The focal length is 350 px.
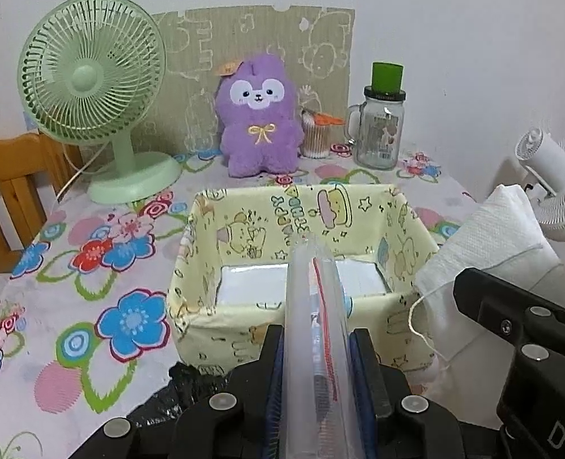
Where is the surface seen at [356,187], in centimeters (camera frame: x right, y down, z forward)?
(7.1, -4.1, 33.2)

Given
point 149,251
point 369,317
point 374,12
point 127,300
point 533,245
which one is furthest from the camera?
point 374,12

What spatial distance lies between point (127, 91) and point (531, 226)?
463mm

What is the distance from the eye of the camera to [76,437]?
0.692 feet

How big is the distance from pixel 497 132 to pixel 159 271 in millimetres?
832

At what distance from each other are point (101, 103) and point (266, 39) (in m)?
0.338

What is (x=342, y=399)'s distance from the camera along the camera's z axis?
7.8 cm

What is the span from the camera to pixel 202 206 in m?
0.314

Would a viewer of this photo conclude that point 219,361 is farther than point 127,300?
No

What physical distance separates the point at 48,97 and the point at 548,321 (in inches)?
21.12

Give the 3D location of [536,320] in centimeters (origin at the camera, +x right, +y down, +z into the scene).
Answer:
(6.9, 2.4, 7.4)

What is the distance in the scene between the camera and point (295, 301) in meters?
0.111

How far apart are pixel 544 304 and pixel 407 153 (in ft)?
2.106

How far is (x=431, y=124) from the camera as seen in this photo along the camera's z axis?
71.7 cm

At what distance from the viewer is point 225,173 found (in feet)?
1.945

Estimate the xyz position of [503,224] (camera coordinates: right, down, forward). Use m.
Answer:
(0.085, -0.003, 0.116)

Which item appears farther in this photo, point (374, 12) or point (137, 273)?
point (374, 12)

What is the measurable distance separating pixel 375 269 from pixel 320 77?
0.440m

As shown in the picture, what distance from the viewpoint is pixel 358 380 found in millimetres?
84

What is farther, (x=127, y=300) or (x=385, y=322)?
(x=127, y=300)

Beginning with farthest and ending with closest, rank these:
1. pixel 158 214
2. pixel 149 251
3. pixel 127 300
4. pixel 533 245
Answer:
pixel 158 214 → pixel 149 251 → pixel 127 300 → pixel 533 245

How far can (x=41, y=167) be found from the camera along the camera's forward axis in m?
0.601

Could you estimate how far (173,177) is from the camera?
1.882ft
